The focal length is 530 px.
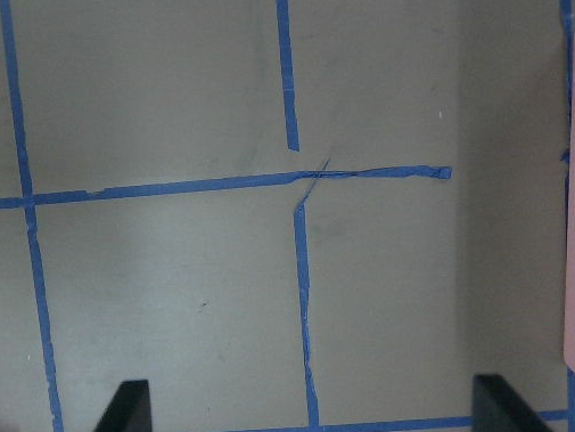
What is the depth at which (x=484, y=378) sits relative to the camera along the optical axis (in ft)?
0.470

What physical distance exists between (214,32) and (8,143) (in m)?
0.209

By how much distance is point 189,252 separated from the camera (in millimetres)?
476

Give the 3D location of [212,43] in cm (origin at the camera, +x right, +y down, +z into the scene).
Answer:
(-6.5, -14.9, 45.1)

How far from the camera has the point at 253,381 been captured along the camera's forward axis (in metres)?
0.493

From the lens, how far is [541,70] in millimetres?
455

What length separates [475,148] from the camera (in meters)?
0.464

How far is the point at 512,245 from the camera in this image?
0.476 metres

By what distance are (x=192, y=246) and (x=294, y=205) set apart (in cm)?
9.9

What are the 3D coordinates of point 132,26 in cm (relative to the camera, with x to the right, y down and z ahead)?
(-13.4, -16.4, 44.8)

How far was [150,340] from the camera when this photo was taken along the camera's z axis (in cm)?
48.7

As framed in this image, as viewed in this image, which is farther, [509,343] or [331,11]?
[509,343]

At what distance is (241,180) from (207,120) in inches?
2.40

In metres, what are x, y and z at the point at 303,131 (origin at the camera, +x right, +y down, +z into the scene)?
(0.014, -0.074, 0.462)

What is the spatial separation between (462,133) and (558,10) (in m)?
0.128

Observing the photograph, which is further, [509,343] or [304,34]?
[509,343]

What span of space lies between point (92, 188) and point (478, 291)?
0.358m

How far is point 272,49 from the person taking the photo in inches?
17.78

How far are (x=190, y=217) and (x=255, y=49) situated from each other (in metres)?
0.158

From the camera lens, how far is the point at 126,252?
0.476 metres
